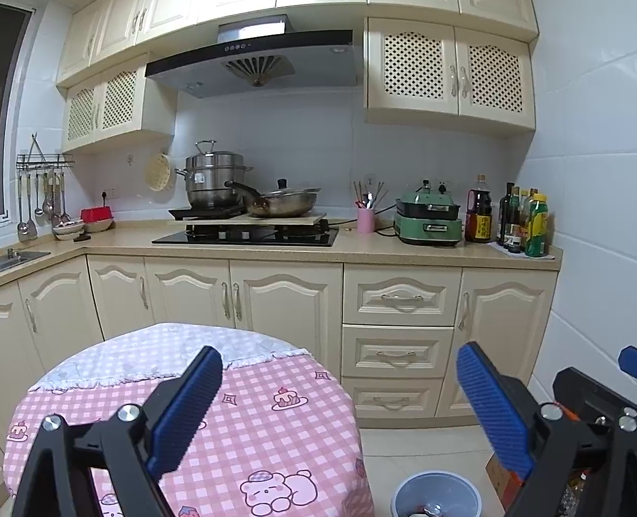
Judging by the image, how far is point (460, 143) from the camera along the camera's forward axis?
1383mm

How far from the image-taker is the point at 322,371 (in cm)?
50.1

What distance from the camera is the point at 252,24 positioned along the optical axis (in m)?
1.042

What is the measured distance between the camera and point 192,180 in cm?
125.5

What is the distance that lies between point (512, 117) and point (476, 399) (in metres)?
1.384

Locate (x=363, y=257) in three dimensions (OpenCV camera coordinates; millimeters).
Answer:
(147, -3, 1007)

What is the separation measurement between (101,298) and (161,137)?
0.967 m

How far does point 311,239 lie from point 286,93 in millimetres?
843

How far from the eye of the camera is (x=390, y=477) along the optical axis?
3.054 feet

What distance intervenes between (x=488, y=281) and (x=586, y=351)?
1.472 feet

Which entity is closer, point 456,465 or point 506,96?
point 456,465

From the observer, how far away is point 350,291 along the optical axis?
1.044 meters

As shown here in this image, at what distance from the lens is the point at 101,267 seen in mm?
1188

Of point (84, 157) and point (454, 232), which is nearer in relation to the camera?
point (454, 232)

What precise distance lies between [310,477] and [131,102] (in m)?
1.737

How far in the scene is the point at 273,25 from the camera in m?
1.035

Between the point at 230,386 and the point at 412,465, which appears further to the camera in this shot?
the point at 412,465

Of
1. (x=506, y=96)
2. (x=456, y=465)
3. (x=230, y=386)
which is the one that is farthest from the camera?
(x=506, y=96)

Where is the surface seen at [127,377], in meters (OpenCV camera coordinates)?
(-0.338, 0.205, 0.437)

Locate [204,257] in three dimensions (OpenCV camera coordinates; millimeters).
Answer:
(-423, -4, 1091)

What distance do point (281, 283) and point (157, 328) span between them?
0.511 m

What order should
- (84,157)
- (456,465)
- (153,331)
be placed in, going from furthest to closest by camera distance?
(84,157)
(456,465)
(153,331)
